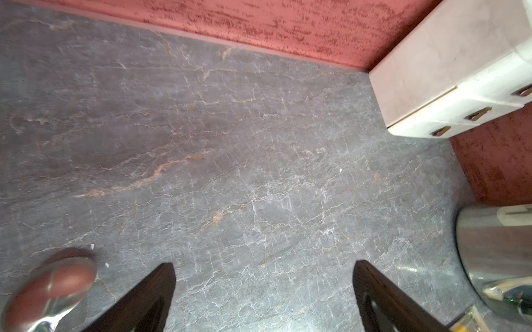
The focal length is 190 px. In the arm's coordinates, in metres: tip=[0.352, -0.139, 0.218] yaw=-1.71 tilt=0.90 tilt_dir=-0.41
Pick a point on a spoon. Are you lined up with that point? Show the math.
Spoon: at (49, 290)
Spot straight below the gripper: (219, 254)
Offset right in the picture ≈ -0.175 m
Offset up in the picture ≈ -0.030 m
Picture right, in the arm's axes = (cos(yaw), sin(yaw)) = (cos(-1.71), sin(-1.71)) = (-0.139, -0.990)
Picture up, in the arm's axes = (-sin(yaw), cos(yaw)) = (0.990, -0.139)
Move = offset right × picture right + offset up × picture up = -0.175 × (-0.139, -0.990) + (-0.030) × (0.990, -0.139) = (-0.005, 0.177) m
Goal = tip + move = (0.352, -0.139) + (-0.005, 0.177) = (0.347, 0.038) m
Length of the move = √((-0.005)² + 0.177²) = 0.177 m
Lined up (within 0.02 m)? 0.177 ≥ 0.02, so no
